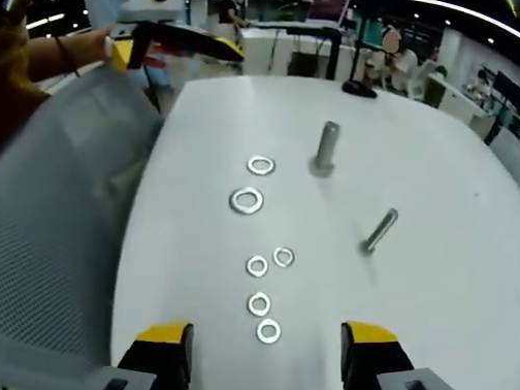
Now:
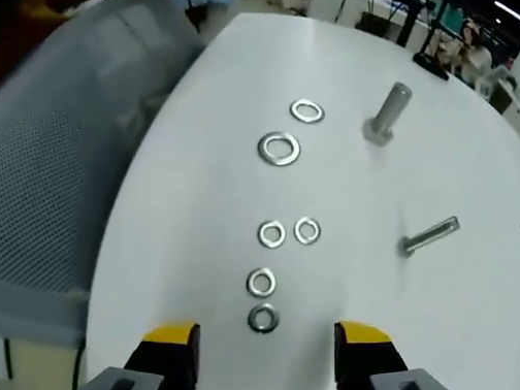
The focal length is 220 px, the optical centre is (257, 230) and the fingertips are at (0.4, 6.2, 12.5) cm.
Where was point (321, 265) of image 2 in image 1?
[301, 280]
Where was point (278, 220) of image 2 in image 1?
[258, 254]
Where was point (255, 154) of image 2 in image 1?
[228, 209]
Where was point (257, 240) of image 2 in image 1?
[246, 273]
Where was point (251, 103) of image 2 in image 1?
[214, 168]
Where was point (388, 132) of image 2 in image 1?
[330, 164]
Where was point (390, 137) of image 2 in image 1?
[333, 168]
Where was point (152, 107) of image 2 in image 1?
[130, 184]
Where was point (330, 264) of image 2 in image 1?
[308, 277]
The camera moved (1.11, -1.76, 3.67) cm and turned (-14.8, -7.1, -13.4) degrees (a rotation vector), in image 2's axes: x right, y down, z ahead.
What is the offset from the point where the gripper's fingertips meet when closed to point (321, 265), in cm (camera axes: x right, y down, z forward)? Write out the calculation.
Match in image 1: (301, 280)
Lens distortion: small
Without the rotation = (301, 280) rotated by (14.8, 7.1, 13.4) degrees = (322, 235)
Disparity in y = 235 - 265 = -30 px
Pixels from centre = 235 - 230 = 5 px
Depth = (focal length × move down - pixels from centre × move ahead) / disparity = (220 × (-1.76) - 5 × 3.67) / (-30) = (-387.2 - 18.35) / (-30) = -405.55 / (-30) = 13.5 cm
Right of the camera ≈ 4.1 cm
Down from the camera ≈ 2.3 cm
From the fingertips = (right, down, depth) - fingertips = (4.1, 2.3, 13.5) - (0.4, 6.2, 12.5) = (3.7, -3.9, 1.0) cm
Would the fingertips close on that exact spot? no
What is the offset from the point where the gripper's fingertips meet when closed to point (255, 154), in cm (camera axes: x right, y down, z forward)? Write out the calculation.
Match in image 1: (228, 209)
Lens distortion: small
Without the rotation = (228, 209) rotated by (14.8, 7.1, 13.4) degrees = (267, 146)
Disparity in x = 267 - 255 = 12 px
Pixels from centre = 267 - 257 = 10 px
Depth = (focal length × move right - pixels from centre × move ahead) / disparity = (220 × 1.11 - 10 × 3.67) / 12 = (244.2 - 36.7) / 12 = 207.5 / 12 = 17.3 cm
Right of the camera ≈ -0.2 cm
Down from the camera ≈ -6.2 cm
From the fingertips = (right, down, depth) - fingertips = (-0.2, -6.2, 17.3) - (0.4, 6.2, 12.5) = (-0.6, -12.4, 4.8) cm
Would the fingertips close on that exact spot? no
